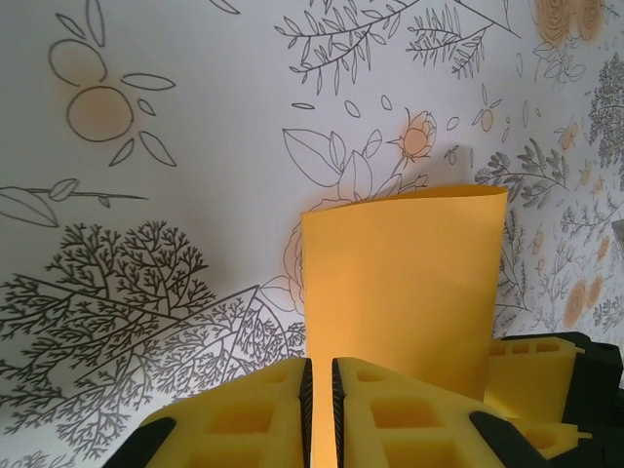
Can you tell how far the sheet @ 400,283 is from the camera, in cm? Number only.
13.6
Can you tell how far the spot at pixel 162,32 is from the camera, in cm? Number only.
8.4
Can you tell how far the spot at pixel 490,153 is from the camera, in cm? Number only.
17.5
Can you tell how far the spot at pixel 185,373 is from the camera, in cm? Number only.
10.5
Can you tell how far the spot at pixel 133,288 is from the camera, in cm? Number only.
9.1
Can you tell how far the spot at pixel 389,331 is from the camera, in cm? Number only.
13.8
